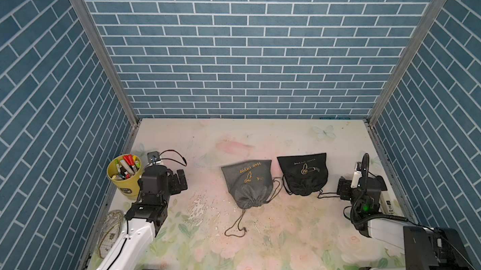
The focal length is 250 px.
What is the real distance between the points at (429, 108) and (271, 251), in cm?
75.5
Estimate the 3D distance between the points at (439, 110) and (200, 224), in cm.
91.8
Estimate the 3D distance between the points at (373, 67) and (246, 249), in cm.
89.5
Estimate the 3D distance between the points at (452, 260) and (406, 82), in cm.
77.9
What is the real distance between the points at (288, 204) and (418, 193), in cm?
49.7
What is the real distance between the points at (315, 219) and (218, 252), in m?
0.37
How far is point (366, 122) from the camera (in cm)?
127.0
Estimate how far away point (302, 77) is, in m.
1.09
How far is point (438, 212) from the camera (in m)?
0.85
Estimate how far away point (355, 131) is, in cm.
121.9
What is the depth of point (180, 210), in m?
0.94
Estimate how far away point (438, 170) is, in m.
0.86
